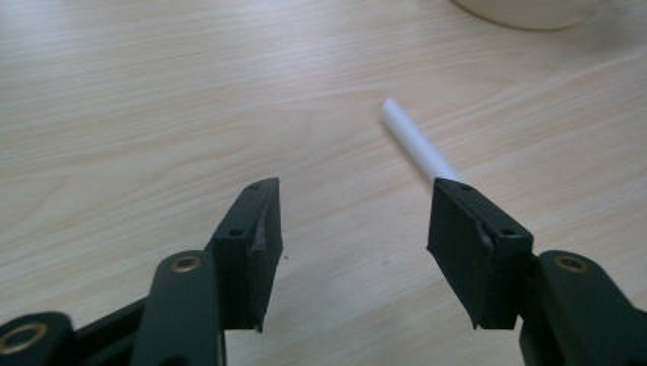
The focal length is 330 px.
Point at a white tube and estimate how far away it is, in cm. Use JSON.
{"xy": [424, 156], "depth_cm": 17.1}
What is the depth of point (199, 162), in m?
0.170
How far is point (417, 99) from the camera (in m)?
0.206
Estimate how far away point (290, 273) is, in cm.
14.1
